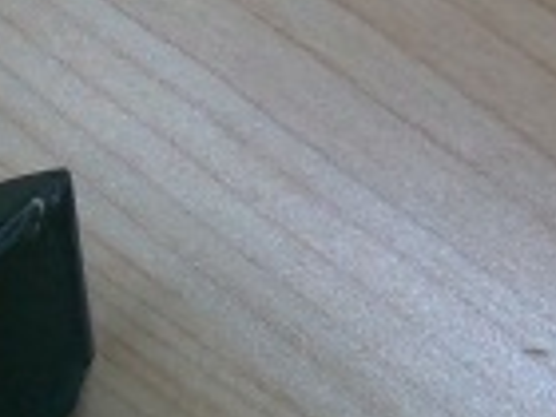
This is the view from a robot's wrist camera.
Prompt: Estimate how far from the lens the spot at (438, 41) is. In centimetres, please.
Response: 11.4

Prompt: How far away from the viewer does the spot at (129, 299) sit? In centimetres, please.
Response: 10.6

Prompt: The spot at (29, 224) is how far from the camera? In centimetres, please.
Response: 7.9

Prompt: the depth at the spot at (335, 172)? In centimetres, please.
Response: 10.9

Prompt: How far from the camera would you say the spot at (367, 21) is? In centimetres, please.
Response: 11.7

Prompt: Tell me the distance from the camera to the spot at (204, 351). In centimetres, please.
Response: 10.3

